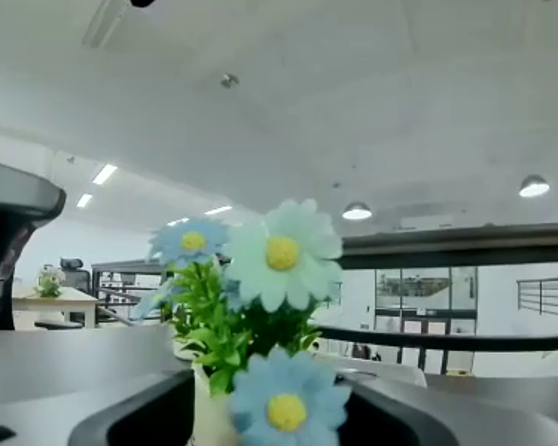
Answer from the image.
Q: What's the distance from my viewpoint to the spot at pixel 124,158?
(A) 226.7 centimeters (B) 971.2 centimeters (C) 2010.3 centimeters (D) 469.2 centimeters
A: (A) 226.7 centimeters
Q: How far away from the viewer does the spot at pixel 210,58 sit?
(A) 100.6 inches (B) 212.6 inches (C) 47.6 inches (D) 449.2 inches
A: (A) 100.6 inches
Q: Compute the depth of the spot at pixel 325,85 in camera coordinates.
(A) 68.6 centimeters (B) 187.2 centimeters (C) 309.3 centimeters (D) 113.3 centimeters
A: (C) 309.3 centimeters
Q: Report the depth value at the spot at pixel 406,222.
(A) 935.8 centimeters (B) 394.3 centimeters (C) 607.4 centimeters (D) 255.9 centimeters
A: (C) 607.4 centimeters
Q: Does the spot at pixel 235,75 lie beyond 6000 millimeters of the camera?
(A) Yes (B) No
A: (B) No
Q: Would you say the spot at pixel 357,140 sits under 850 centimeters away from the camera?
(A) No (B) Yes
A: (B) Yes
